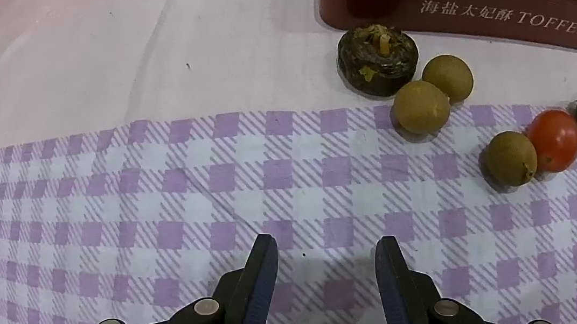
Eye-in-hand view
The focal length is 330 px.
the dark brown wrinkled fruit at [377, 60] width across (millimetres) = 38
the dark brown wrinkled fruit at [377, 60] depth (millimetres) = 145
